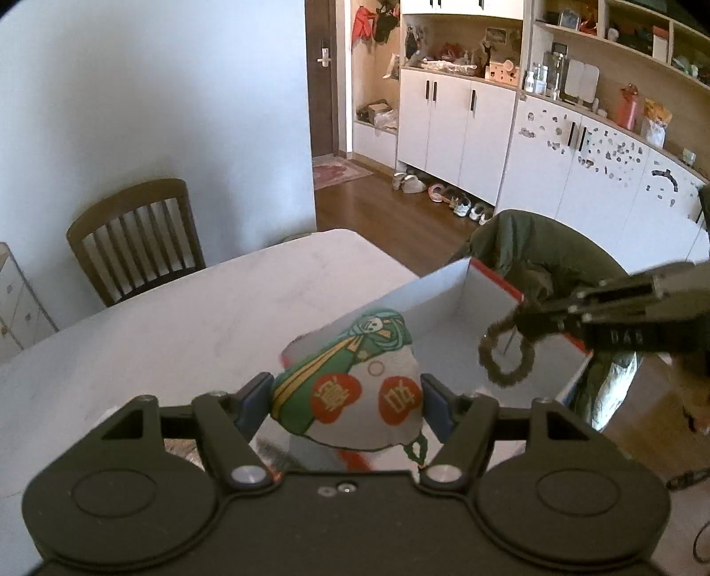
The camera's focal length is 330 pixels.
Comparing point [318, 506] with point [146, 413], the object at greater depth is point [146, 413].
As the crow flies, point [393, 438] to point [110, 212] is 988mm.
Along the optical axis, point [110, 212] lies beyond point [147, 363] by 340mm.
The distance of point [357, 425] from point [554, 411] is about 71mm.
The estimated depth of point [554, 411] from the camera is 81mm.
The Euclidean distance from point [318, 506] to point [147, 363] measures 441mm.
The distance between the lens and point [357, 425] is 120mm.
